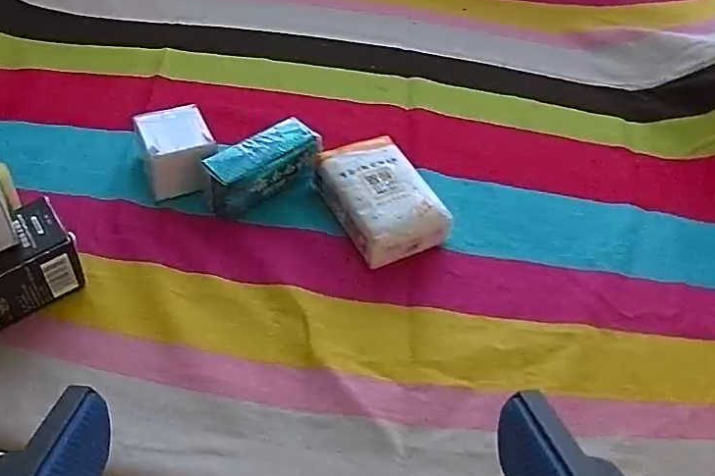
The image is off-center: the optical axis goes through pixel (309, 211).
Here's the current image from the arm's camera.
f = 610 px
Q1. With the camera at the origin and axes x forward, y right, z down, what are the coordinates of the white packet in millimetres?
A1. (328, 44, -14)

